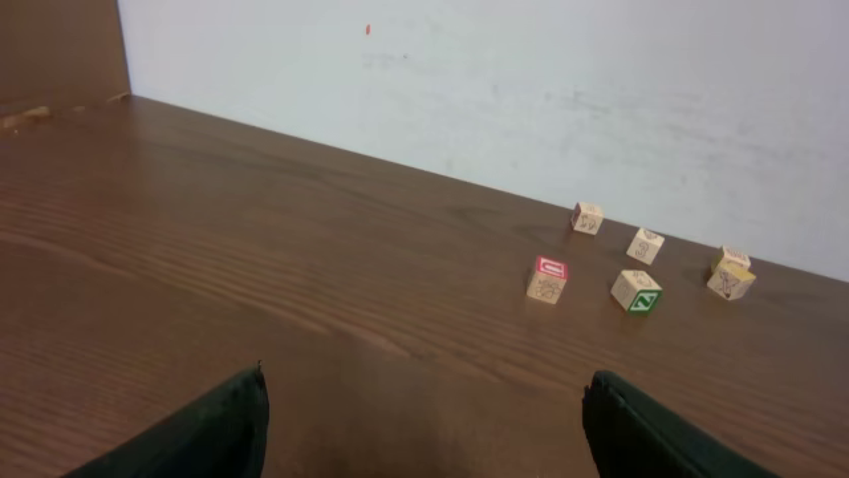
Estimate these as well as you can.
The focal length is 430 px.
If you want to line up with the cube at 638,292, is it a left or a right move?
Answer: Right
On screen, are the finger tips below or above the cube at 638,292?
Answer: Below
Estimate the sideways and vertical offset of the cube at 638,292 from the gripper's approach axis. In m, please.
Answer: Right 0.204m; down 0.157m
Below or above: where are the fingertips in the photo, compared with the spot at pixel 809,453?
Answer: Above
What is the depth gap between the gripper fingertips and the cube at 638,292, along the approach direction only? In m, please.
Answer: 0.280m
